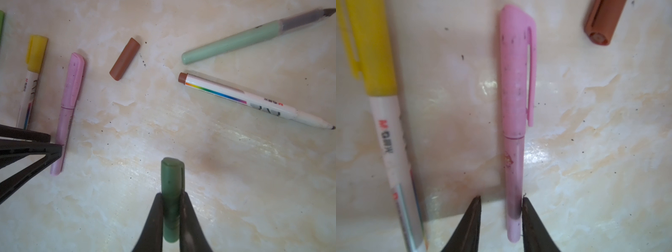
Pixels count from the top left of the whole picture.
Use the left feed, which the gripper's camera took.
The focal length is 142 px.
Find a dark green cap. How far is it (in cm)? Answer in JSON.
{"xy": [172, 174], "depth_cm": 8.5}
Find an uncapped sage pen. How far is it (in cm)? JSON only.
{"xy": [240, 39], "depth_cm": 12.1}
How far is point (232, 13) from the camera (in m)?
0.13
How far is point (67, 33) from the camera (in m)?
0.17
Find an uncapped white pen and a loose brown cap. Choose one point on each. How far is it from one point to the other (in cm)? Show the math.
Uncapped white pen: pixel (251, 101), depth ≈ 12.0 cm
Loose brown cap: pixel (124, 58), depth ≈ 14.3 cm
Offset in the image plane ≈ 12.3 cm
Depth offset = 14.3 − 12.0 = 2.3 cm
Distance = √(offset in the image plane² + depth offset²) = √(12.3² + 2.3²) = 12.5 cm
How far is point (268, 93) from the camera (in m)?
0.13
